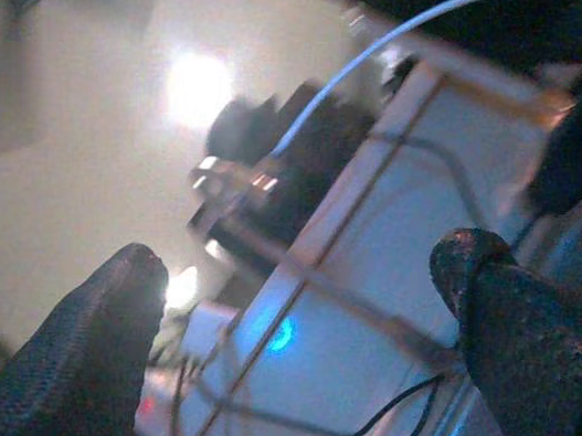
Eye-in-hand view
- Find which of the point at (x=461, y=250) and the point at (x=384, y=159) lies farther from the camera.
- the point at (x=384, y=159)
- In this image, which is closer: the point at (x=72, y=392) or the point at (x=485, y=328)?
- the point at (x=72, y=392)
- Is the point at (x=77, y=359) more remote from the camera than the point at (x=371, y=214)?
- nope
